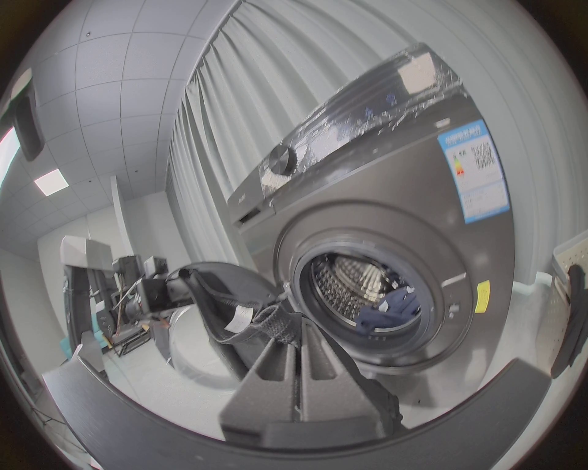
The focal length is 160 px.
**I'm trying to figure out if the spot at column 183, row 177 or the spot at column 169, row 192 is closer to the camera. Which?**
the spot at column 183, row 177

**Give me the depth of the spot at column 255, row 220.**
about 16.5 inches

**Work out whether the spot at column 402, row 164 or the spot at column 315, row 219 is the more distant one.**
the spot at column 315, row 219

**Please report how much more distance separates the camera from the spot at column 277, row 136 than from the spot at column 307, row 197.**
about 23.9 inches

